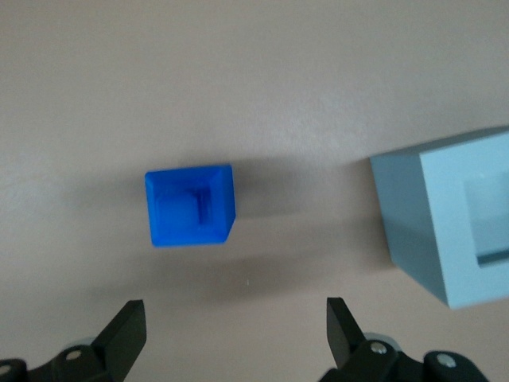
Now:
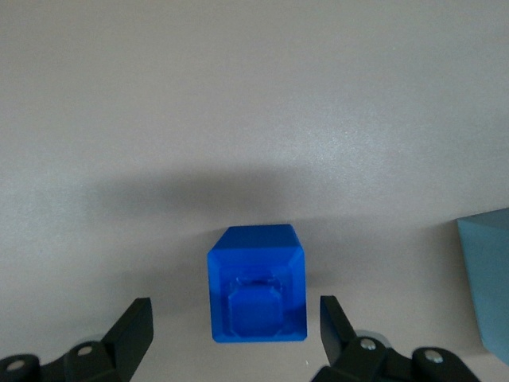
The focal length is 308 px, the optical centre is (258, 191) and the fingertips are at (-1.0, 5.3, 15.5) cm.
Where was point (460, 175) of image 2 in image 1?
[371, 118]
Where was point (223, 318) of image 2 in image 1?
[157, 221]
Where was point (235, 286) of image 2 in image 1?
[164, 195]
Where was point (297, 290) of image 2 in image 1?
[215, 198]
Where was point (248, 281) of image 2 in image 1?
[175, 192]
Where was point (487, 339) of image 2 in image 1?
[395, 257]
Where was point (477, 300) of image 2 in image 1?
[387, 224]
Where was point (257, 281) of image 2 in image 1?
[182, 191]
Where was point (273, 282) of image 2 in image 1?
[195, 193]
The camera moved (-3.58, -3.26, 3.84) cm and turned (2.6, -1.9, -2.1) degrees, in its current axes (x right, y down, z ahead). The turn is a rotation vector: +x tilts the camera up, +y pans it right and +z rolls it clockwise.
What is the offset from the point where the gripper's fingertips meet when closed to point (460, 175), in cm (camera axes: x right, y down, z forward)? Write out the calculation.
Same point in image 1: (371, 118)
Lens distortion: small
Without the rotation = (371, 118) rotated by (-2.6, 1.9, 2.1) degrees = (384, 136)
Shift in x = 384 - 460 = -76 px
Pixels from centre = 384 - 258 = 126 px
Depth = (focal length * move right - pixels from centre * move ahead) / shift = (308 * (-3.58) - 126 * 3.84) / (-76) = (-1102.64 - 483.84) / (-76) = -1586.48 / (-76) = 20.9 cm
Right of the camera ~ 13.9 cm
Down from the camera ~ -1.1 cm
Offset = (right, down, depth) - fingertips = (13.9, -1.1, 20.9) - (-1.0, 5.3, 15.5) = (14.9, -6.4, 5.4) cm
Would the fingertips close on that exact spot? no
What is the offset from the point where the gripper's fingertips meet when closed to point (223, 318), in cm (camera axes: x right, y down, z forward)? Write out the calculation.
Same point in image 1: (157, 221)
Lens distortion: small
Without the rotation = (157, 221) rotated by (-2.6, 1.9, 2.1) degrees = (166, 231)
Shift in y = 231 - 318 = -87 px
Pixels from centre = 231 - 191 = 40 px
Depth = (focal length * move down - pixels from centre * move ahead) / shift = (308 * (-3.26) - 40 * 3.84) / (-87) = (-1004.08 - 153.6) / (-87) = -1157.68 / (-87) = 13.3 cm
Right of the camera = (x - centre x) * depth / focal length = (223 - 258) * 13.3 / 308 = -1.5 cm
Down from the camera = (y - centre y) * depth / focal length = (318 - 191) * 13.3 / 308 = 5.5 cm
Offset = (right, down, depth) - fingertips = (-1.5, 5.5, 13.3) - (-1.0, 5.3, 15.5) = (-0.5, 0.2, -2.2) cm
Would the fingertips close on that exact spot? yes
